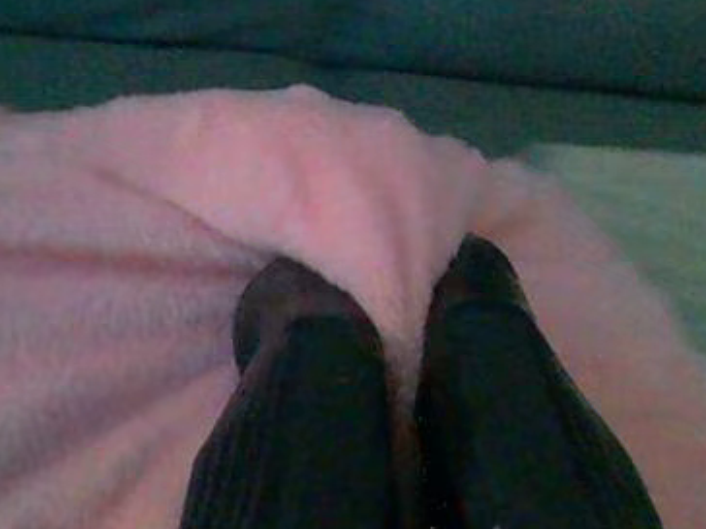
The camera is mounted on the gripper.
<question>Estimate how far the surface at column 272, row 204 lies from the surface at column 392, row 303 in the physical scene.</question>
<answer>~1.0 inches</answer>
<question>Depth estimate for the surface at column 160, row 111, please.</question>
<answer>~4.5 inches</answer>
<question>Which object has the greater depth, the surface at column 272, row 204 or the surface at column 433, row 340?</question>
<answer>the surface at column 272, row 204</answer>
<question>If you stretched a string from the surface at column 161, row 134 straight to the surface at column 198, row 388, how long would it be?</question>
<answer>~1.5 inches</answer>
